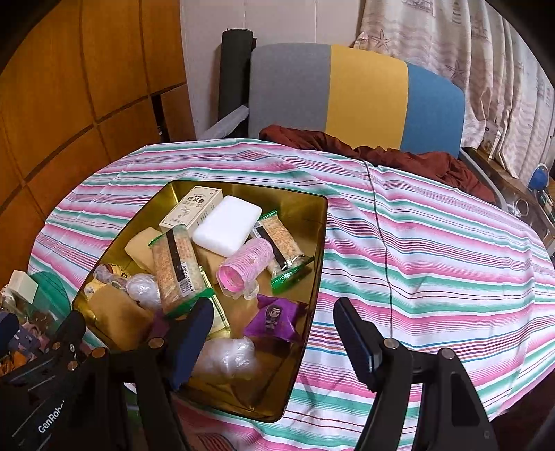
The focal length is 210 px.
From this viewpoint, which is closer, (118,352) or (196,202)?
(118,352)

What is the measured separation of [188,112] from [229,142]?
972 mm

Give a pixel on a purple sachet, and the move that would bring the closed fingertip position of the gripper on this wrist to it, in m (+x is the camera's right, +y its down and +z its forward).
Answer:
(274,317), offset (0.001, 0.034, 0.063)

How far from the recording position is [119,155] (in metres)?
0.720

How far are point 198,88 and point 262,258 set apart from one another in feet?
4.617

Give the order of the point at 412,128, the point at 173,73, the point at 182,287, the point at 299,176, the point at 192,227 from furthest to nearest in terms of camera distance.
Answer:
the point at 173,73, the point at 412,128, the point at 299,176, the point at 192,227, the point at 182,287

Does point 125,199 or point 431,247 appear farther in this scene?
point 125,199

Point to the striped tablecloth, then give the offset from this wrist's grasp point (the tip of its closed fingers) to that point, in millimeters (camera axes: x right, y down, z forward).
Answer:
[433, 243], offset (273, -36, 160)

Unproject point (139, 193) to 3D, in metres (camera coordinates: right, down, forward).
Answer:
(-0.306, -0.115, 0.415)

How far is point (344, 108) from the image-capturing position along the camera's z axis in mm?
790

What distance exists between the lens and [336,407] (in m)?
0.153

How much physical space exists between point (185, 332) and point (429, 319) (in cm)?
27.9

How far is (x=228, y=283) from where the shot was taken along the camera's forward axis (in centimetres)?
20.9

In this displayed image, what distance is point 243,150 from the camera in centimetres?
48.5

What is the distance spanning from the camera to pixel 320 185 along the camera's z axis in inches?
14.40

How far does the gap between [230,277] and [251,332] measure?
5.8 centimetres

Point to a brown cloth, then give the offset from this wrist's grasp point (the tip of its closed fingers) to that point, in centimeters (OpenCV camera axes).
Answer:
[382,152], offset (28.6, -27.0, 33.8)

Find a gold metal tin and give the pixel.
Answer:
(321, 221)

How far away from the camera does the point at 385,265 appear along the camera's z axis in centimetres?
26.4

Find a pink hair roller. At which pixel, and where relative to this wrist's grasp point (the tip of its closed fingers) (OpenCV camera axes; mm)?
(242, 265), offset (-29, -15, 70)

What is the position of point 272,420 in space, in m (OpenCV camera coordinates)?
(0.000, 0.130, 0.117)

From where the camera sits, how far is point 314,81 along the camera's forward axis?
749 millimetres

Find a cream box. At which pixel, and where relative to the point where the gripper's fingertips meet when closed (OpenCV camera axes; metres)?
[193,208], offset (-0.113, -0.085, 0.156)
